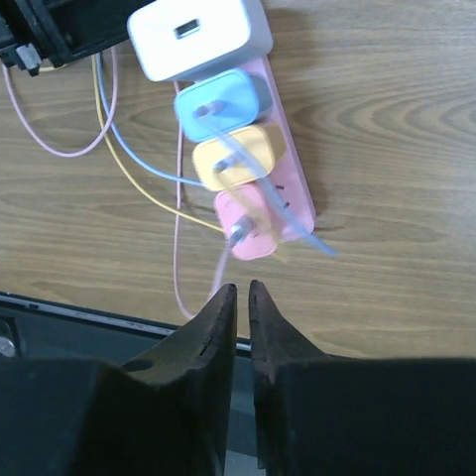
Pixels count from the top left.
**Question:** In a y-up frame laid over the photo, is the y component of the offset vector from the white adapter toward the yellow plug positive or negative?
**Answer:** negative

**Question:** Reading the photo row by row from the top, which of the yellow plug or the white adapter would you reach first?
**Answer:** the white adapter

